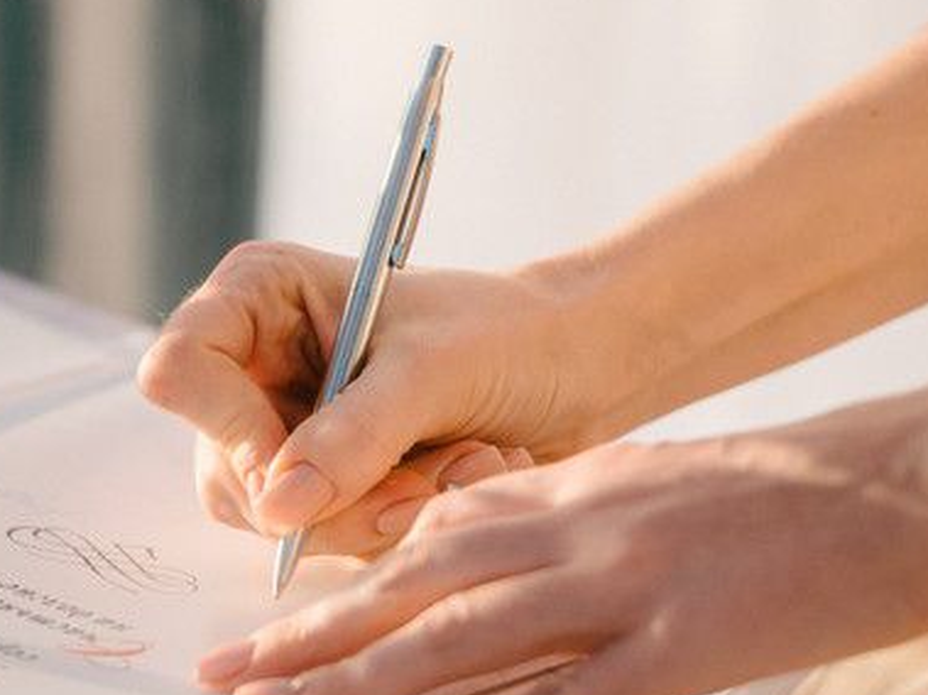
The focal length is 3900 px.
Distance from camera: which is greater, the surface at [767, 209] or the surface at [921, 664]? surface at [767, 209]
Estimate the distance between the camera and the pen clip at [422, 152]. [cm] Digits only. 97.3
How far off is the surface at [160, 649] from whoever took this picture? [cm] Digits only. 90.9
What depth would a depth sensor at the camera report for the surface at [417, 402]? [cm] Digits only. 97.4
